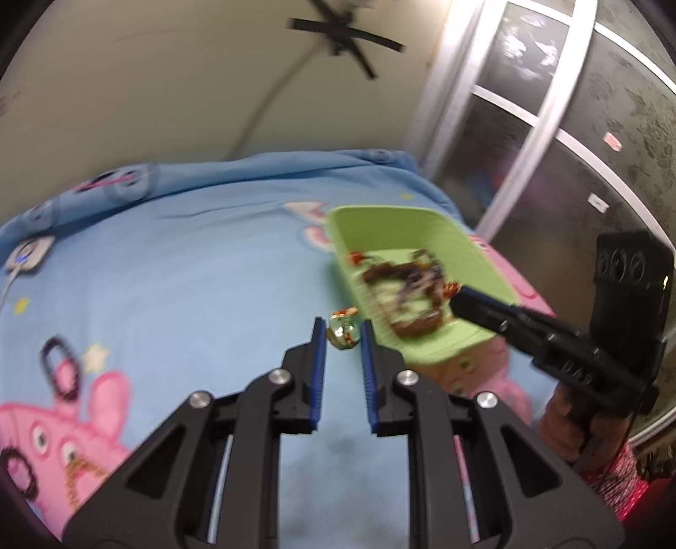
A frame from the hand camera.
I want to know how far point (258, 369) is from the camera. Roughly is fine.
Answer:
I'd estimate 18 cm.
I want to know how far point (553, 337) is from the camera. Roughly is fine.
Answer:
I'd estimate 10 cm.
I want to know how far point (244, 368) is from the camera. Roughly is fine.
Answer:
I'd estimate 17 cm.
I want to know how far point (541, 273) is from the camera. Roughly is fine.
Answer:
I'd estimate 43 cm.
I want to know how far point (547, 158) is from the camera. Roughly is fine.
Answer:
I'd estimate 33 cm.
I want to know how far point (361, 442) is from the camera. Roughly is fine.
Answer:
I'd estimate 16 cm.
